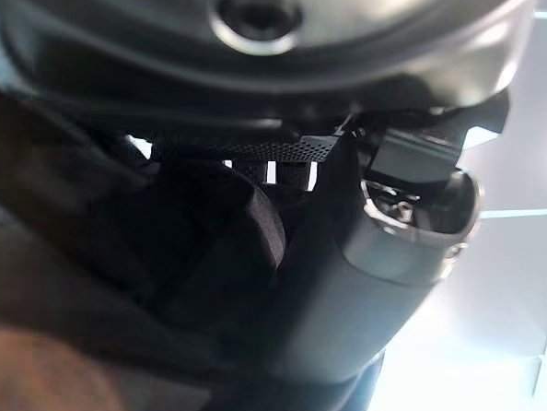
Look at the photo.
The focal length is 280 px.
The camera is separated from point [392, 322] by 7 centimetres.
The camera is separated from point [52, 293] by 8 centimetres.
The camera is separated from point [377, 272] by 6 centimetres.
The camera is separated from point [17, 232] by 9 centimetres.
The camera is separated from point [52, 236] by 9 centimetres.
